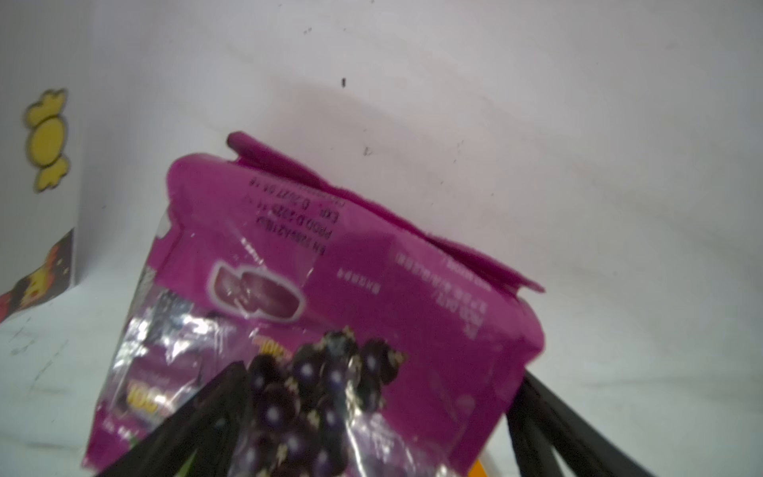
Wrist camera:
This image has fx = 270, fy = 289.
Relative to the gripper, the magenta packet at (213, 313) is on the left.
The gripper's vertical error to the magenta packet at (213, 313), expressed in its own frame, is 20mm up.
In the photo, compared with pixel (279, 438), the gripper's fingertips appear higher.
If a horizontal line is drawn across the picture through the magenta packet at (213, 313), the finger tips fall below it.
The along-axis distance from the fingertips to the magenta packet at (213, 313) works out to 9mm.
